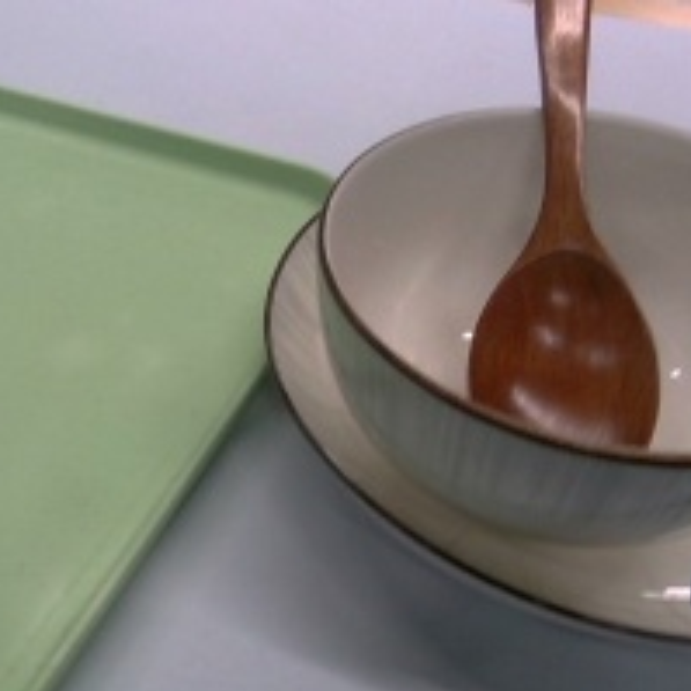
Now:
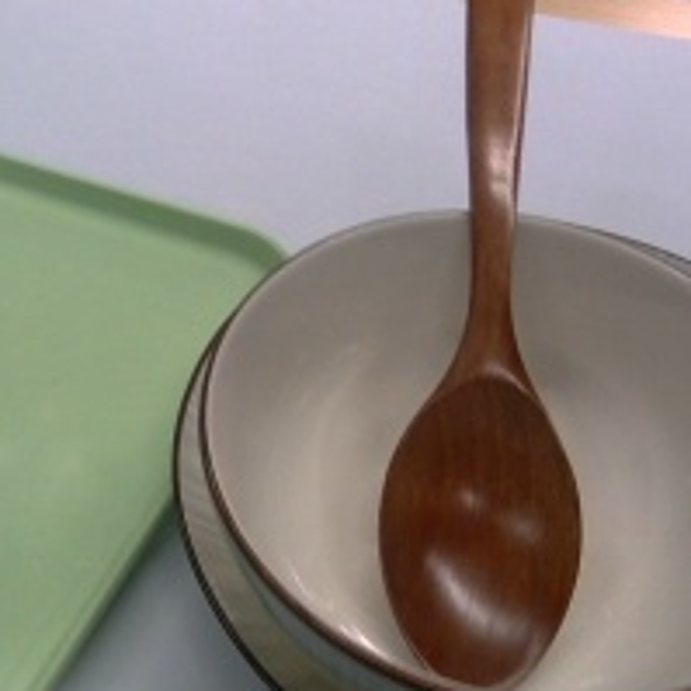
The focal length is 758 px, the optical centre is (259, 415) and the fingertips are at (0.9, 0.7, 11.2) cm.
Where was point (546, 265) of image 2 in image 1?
[618, 157]
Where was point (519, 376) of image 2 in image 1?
[595, 249]
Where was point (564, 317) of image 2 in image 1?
[630, 208]
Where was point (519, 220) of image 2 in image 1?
[588, 118]
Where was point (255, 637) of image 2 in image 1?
[358, 467]
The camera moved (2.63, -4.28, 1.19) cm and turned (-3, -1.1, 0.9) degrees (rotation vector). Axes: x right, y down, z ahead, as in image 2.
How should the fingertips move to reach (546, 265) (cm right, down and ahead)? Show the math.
In image 1: (618, 157)
Lens distortion: small
Corrected for the turn = (618, 157) rotated by (3, 1.1, -0.9) degrees = (639, 103)
Shift in y = 103 - 265 = -162 px
Pixels from centre = 103 - 415 = -312 px
Depth = (focal length × move down - pixels from centre × move ahead) / shift = (758 × (-4.28) - (-312) × 1.19) / (-162) = (-3244.24 - (-371.28)) / (-162) = -2872.96 / (-162) = 17.7 cm
Right of the camera = (x - centre x) × depth / focal length = (546 - 259) × 17.7 / 758 = 6.7 cm
Down from the camera = (y - centre y) × depth / focal length = (265 - 415) × 17.7 / 758 = -3.5 cm
From the fingertips = (right, down, depth) - fingertips = (6.7, -3.5, 17.7) - (0.9, 0.7, 11.2) = (5.8, -4.2, 6.5) cm
Between the fingers? no
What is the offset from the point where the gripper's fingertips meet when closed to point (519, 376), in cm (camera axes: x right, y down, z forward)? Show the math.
In image 1: (595, 249)
Lens distortion: small
Corrected for the turn = (595, 249) rotated by (3, 1.1, -0.9) degrees = (614, 200)
Shift in y = 200 - 376 = -176 px
Pixels from centre = 200 - 415 = -215 px
Depth = (focal length × move down - pixels from centre × move ahead) / shift = (758 × (-4.28) - (-215) × 1.19) / (-176) = (-3244.24 - (-255.85)) / (-176) = -2988.39 / (-176) = 17.0 cm
Right of the camera = (x - centre x) × depth / focal length = (519 - 259) × 17.0 / 758 = 5.8 cm
Down from the camera = (y - centre y) × depth / focal length = (376 - 415) × 17.0 / 758 = -0.9 cm
From the fingertips = (right, down, depth) - fingertips = (5.8, -0.9, 17.0) - (0.9, 0.7, 11.2) = (4.9, -1.6, 5.8) cm
Between the fingers? no
